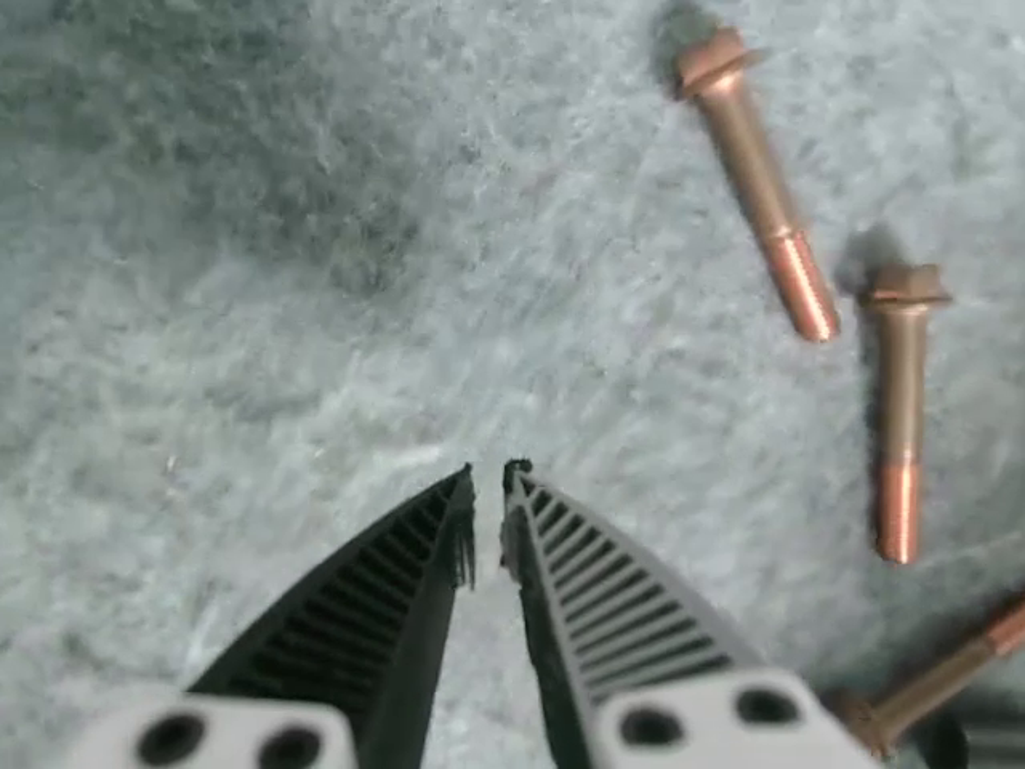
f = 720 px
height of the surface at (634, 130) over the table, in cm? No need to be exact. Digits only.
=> 0
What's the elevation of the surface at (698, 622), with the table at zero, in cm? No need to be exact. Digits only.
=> 9
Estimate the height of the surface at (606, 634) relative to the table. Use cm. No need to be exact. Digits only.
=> 9
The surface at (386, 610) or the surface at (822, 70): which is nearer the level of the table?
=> surface at (822, 70)
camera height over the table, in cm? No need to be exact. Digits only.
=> 17
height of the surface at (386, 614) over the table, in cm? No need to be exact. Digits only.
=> 7
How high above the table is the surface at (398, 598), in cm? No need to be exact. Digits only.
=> 7
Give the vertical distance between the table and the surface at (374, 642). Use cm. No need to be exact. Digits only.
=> 8
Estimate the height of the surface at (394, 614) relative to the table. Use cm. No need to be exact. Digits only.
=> 7
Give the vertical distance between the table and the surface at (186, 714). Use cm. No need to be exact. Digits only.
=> 9
